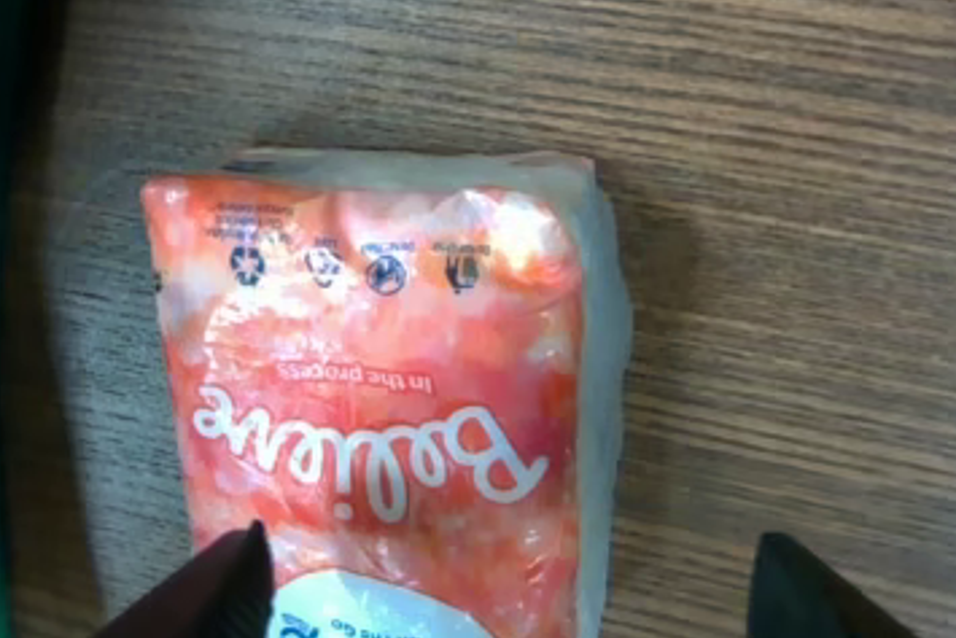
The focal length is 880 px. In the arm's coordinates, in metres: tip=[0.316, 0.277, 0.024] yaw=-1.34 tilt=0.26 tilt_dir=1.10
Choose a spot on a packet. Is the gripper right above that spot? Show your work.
Packet: at (394, 308)
Spot straight below the gripper: (519, 537)
Offset right in the image ≈ -0.014 m
Offset up in the image ≈ 0.028 m
Image right, in the arm's axes = (cos(yaw), sin(yaw)) = (cos(-1.34), sin(-1.34)) = (0.229, -0.973)
Image up, in the arm's axes = (-sin(yaw), cos(yaw)) = (0.973, 0.229)
Move = offset right × image right + offset up × image up = -0.014 × (0.229, -0.973) + 0.028 × (0.973, 0.229) = (0.024, 0.020) m
Goal = tip + move = (0.316, 0.277) + (0.024, 0.020) = (0.340, 0.297) m
Distance to move = √(0.024² + 0.020²) = 0.031 m
Lined up (within 0.02 m)? 0.031 ≥ 0.02, so no
